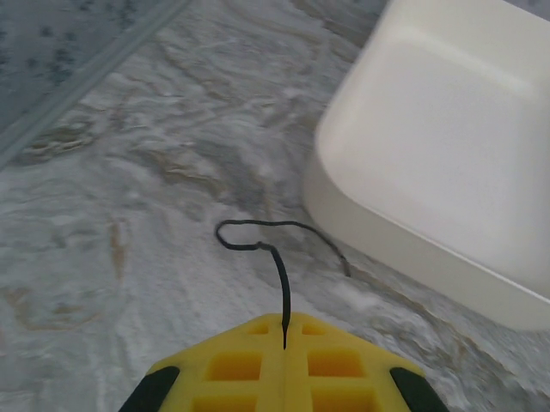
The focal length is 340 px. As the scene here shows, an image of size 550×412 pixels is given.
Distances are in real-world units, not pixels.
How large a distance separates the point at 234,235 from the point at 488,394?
0.755 feet

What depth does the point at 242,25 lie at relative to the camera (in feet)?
1.32

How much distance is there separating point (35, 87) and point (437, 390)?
1.483 ft

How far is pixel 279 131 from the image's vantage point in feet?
1.10

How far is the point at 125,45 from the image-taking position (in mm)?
351

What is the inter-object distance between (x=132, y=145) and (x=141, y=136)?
0.01m

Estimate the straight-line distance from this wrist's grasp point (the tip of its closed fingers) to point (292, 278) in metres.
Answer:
0.17

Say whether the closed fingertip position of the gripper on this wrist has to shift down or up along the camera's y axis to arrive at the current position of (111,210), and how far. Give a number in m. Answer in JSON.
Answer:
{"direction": "up", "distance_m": 0.032}

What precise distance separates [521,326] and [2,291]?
376 millimetres

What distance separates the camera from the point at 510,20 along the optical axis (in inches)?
15.69

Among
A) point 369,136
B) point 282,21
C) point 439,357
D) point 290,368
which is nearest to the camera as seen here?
point 290,368

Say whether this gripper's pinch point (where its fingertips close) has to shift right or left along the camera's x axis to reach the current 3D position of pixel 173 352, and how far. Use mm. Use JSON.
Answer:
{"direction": "left", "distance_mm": 73}

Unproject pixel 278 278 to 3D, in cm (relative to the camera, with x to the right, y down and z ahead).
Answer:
(0.0, 5.6, 26.4)

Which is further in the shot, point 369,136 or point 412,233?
point 369,136

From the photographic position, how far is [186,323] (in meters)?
0.24

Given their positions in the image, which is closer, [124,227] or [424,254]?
[424,254]

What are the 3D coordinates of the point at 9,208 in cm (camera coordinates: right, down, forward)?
(-20.1, 0.1, 24.9)

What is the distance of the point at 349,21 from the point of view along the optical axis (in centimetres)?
44.9

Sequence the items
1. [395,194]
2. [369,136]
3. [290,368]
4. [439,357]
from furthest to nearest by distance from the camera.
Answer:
1. [369,136]
2. [395,194]
3. [439,357]
4. [290,368]

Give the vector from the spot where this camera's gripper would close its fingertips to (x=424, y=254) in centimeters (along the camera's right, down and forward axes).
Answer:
(9.8, -0.2, 13.7)

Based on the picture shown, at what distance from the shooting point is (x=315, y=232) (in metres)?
0.29

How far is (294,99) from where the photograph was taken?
0.36 metres

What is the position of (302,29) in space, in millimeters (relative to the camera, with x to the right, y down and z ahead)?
(30, -222, 421)

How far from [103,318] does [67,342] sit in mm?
24

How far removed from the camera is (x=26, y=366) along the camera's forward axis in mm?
207

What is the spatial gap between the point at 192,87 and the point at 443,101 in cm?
29.1

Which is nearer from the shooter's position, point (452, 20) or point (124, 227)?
point (124, 227)
